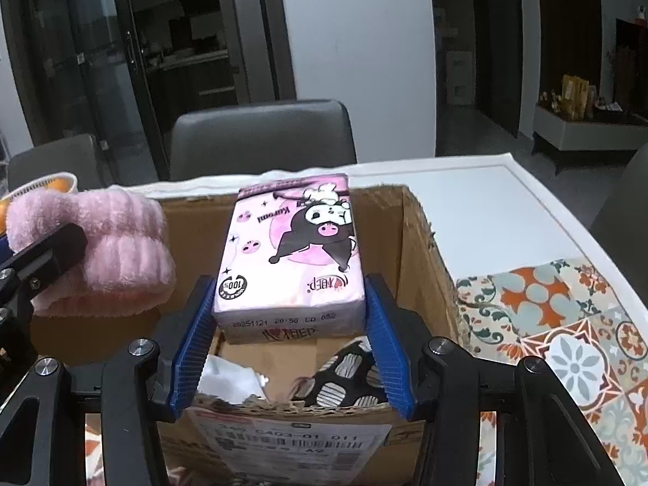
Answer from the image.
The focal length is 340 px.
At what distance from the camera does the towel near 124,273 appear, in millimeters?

Looks like 138 millimeters.

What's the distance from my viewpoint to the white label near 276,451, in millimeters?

Depth: 114 millimeters.

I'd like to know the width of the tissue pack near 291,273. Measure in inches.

1.9 inches

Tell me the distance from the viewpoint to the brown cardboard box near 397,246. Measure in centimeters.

It's roughly 22.4 centimeters from the lens.

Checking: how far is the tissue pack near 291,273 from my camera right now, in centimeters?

Approximately 11.2 centimeters.

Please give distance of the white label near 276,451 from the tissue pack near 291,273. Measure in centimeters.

approx 8.4 centimeters

